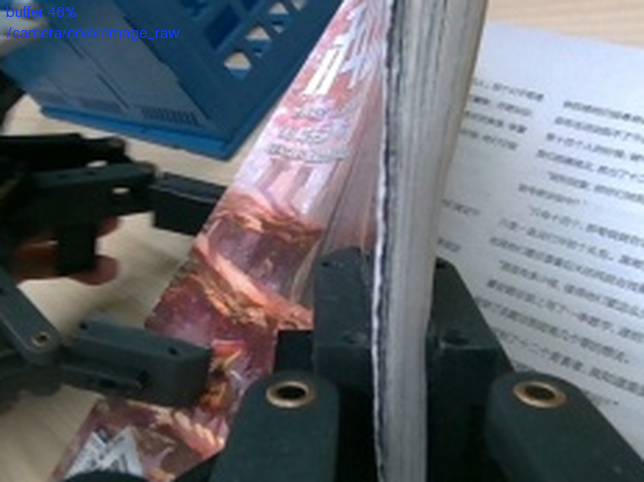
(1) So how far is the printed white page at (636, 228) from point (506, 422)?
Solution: roughly 13.3 cm
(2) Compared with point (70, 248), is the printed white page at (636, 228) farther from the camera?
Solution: no
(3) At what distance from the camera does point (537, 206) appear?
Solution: roughly 19.7 cm
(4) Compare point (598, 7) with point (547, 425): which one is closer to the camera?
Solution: point (547, 425)
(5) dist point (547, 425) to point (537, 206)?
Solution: roughly 14.3 cm
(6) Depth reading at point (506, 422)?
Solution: roughly 6.6 cm
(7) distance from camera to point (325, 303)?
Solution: roughly 9.1 cm
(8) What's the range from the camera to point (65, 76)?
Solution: roughly 36.9 cm
